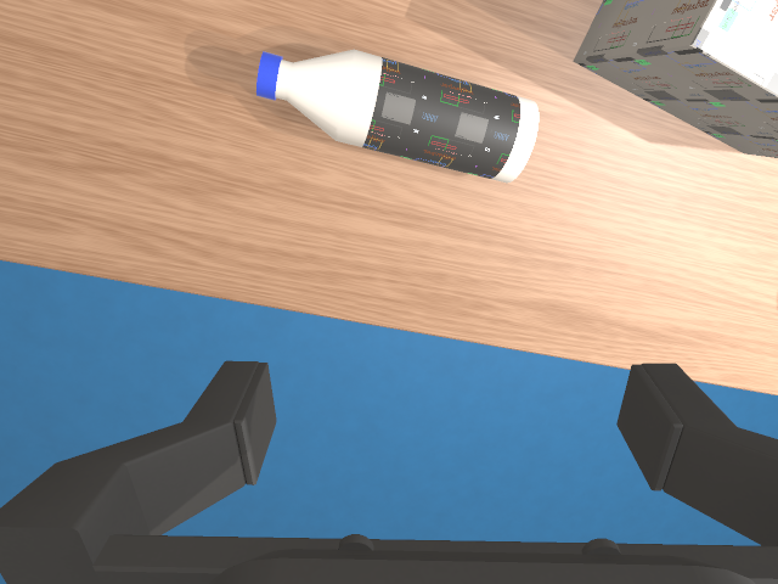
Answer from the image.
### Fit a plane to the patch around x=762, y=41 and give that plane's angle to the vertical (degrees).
90

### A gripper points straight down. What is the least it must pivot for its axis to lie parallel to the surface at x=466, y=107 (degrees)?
65

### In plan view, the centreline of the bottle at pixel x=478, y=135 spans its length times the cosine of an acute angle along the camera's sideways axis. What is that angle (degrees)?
14

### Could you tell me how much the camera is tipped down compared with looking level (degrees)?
68

